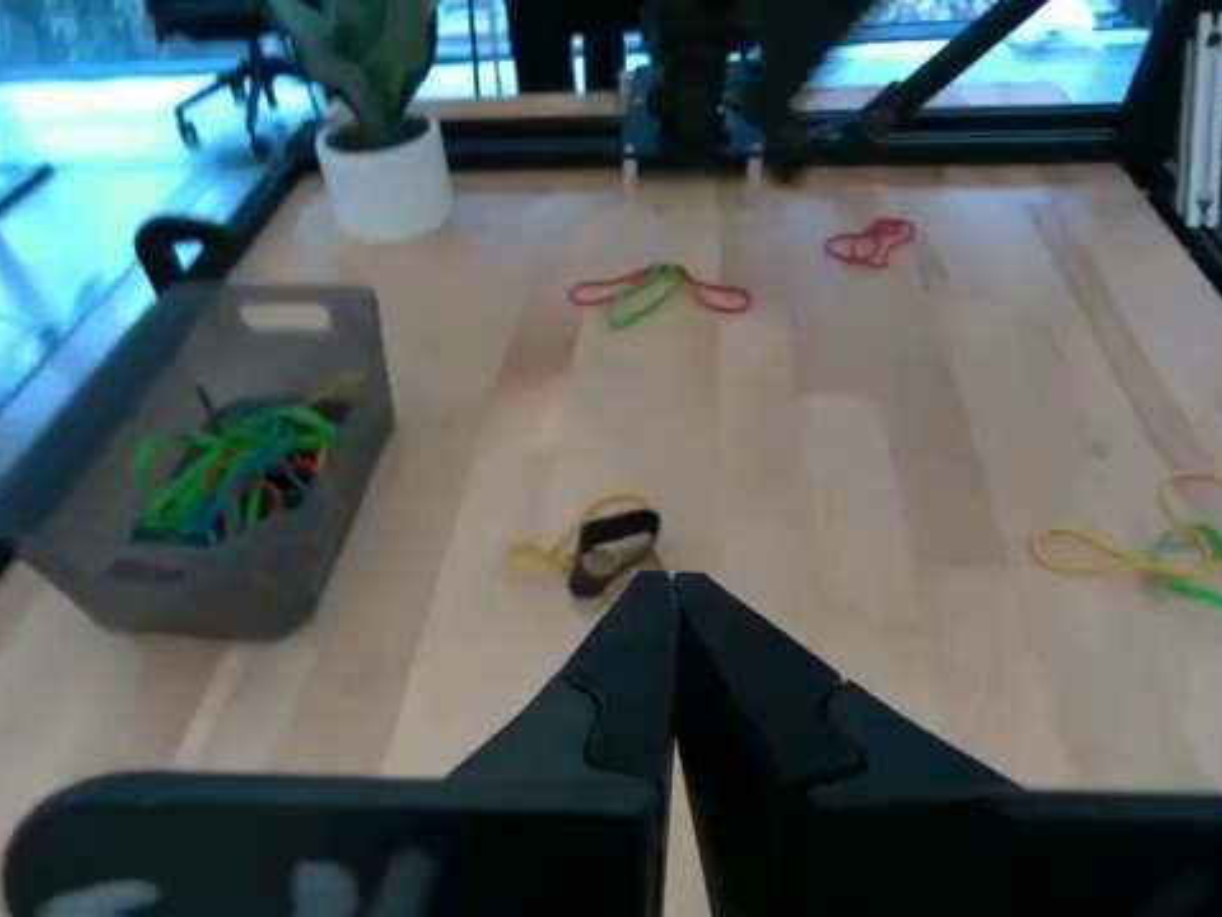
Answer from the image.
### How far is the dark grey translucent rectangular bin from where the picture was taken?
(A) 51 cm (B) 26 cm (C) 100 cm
(A)

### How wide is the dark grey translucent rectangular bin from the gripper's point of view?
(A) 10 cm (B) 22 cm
(B)

